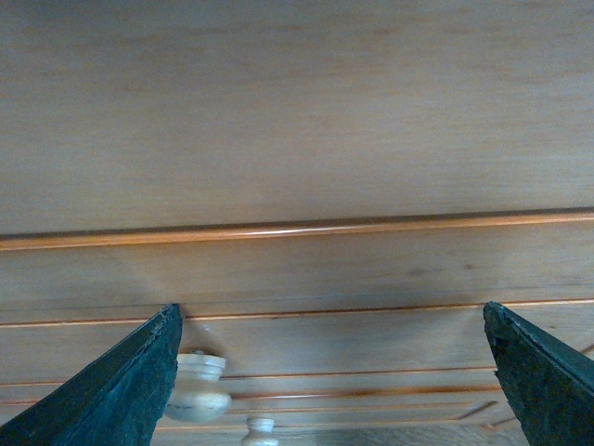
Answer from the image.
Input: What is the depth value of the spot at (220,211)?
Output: Approx. 70 mm.
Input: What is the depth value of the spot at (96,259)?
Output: Approx. 82 mm.
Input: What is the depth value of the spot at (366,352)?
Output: Approx. 129 mm.
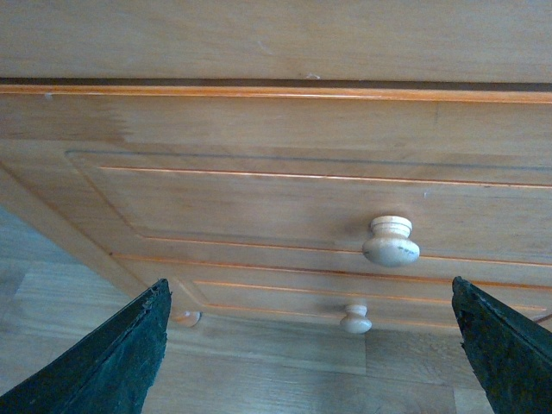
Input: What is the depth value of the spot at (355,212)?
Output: Approx. 159 mm.
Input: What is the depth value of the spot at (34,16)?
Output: Approx. 93 mm.
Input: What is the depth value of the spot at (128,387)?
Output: Approx. 78 mm.
